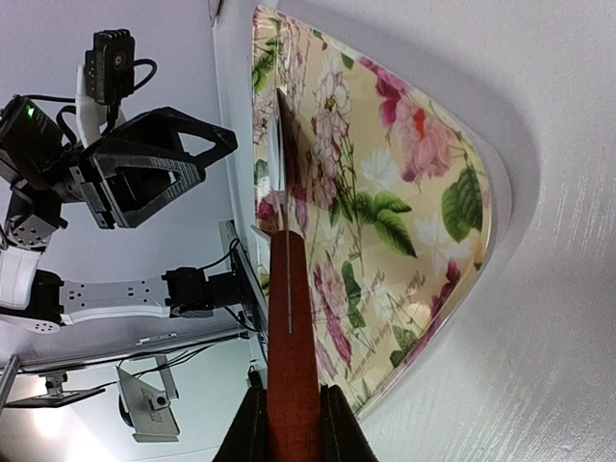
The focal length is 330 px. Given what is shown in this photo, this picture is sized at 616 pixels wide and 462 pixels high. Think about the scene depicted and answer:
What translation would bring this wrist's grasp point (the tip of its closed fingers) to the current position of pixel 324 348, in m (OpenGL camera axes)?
(0.015, -0.033, -0.133)

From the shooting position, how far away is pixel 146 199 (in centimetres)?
22.5

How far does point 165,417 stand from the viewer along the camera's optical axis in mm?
870

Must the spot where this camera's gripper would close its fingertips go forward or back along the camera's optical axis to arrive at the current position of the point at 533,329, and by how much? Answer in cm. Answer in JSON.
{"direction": "back", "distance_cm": 2.8}

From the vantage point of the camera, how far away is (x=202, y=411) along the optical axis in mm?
1157

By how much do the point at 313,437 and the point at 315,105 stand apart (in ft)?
0.479

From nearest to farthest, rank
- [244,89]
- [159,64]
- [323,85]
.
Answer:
[323,85] < [244,89] < [159,64]

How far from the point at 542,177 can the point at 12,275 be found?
492mm

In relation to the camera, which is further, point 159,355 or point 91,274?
point 159,355

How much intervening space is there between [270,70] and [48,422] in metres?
1.839

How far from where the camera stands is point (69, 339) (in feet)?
2.368

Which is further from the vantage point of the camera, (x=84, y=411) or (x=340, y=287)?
(x=84, y=411)

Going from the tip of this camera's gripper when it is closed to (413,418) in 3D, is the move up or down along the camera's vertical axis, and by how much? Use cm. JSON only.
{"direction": "down", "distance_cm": 3.4}

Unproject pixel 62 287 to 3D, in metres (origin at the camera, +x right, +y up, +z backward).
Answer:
(-0.401, -0.094, -0.453)

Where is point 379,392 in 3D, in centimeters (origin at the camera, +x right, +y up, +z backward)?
(3.6, -7.4, -13.9)

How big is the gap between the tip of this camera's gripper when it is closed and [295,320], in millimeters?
25

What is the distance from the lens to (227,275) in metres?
0.600

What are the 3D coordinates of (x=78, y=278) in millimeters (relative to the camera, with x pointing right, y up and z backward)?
(-535, -114, -671)

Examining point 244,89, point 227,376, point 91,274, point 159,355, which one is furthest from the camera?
point 227,376

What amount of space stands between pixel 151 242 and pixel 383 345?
0.683 meters

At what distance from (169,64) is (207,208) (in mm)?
327

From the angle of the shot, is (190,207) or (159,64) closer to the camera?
(159,64)

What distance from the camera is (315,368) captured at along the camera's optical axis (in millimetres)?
87

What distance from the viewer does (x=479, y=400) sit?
3.41 inches

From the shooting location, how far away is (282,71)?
20.2 cm

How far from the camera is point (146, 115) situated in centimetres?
24.2
